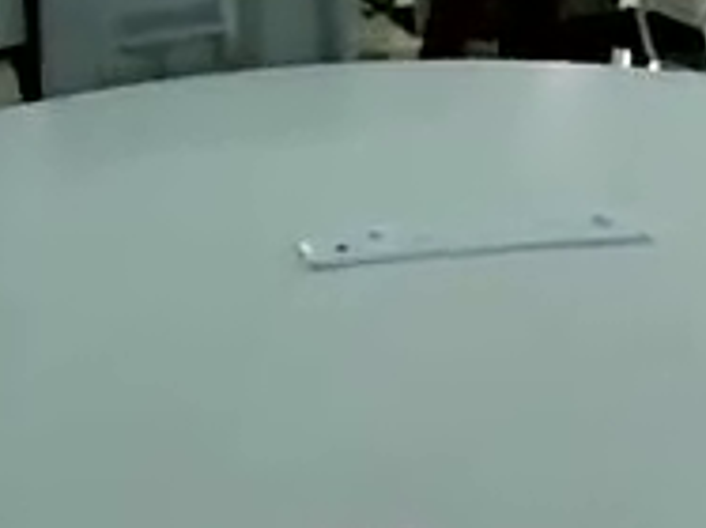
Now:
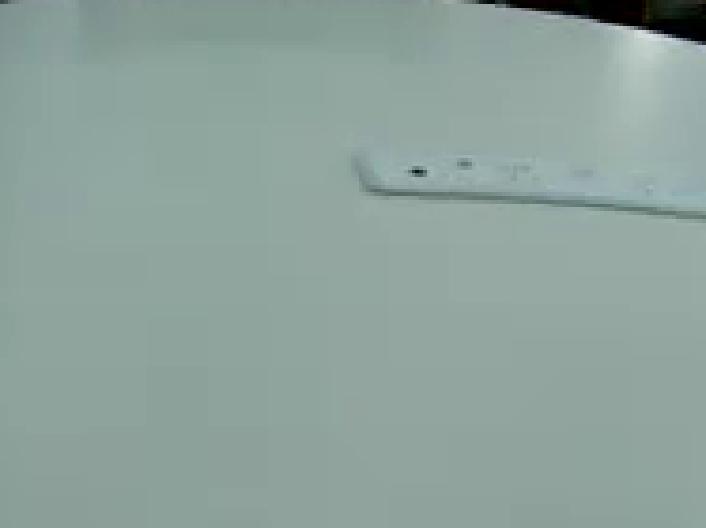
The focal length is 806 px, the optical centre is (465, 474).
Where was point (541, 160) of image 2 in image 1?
[437, 216]
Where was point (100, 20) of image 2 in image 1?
[57, 134]
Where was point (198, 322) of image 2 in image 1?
[214, 376]
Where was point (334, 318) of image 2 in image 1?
[300, 362]
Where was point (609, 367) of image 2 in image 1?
[481, 369]
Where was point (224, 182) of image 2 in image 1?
[210, 272]
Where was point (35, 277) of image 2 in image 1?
[97, 358]
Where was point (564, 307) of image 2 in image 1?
[451, 331]
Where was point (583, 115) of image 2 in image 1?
[472, 166]
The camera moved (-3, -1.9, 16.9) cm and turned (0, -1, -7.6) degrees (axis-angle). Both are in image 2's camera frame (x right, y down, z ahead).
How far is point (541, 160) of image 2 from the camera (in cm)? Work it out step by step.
In image 1: (437, 216)
Lens distortion: too large to triangulate
Depth by eye ≈ 46.9 cm
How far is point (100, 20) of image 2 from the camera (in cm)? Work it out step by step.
In image 1: (57, 134)
Lens distortion: too large to triangulate
Depth by eye ≈ 61.0 cm
